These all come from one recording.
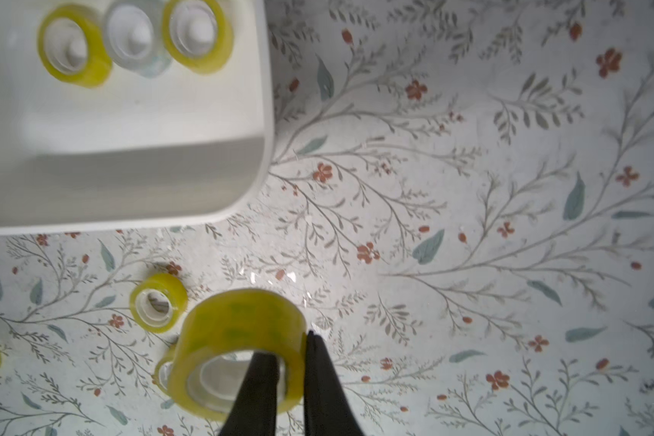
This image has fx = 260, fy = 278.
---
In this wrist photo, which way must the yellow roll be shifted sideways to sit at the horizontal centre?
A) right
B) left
A

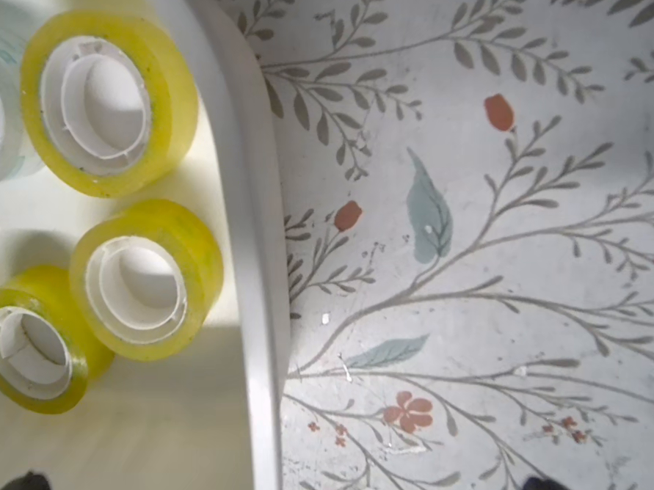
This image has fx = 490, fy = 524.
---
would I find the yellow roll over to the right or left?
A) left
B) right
A

